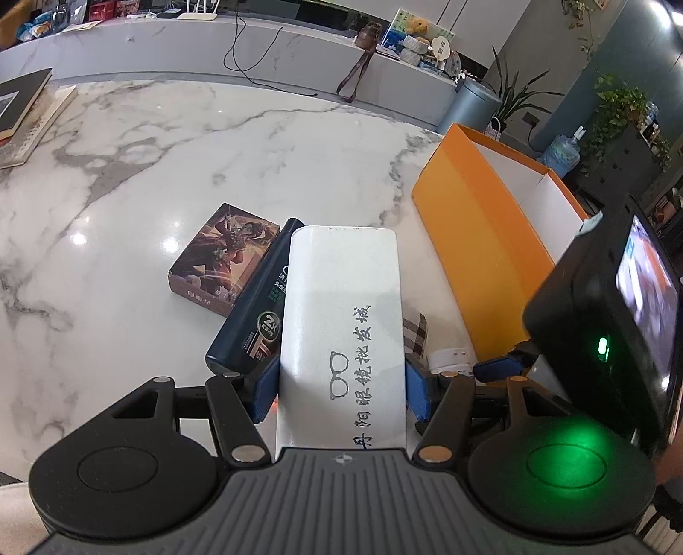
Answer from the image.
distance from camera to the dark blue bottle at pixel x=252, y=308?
19.8 cm
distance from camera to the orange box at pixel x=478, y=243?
28.3 cm
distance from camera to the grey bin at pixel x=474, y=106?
141.4 cm
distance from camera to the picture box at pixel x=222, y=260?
22.2 cm
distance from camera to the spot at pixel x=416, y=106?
159.7 cm
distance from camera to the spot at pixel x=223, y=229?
23.8 cm
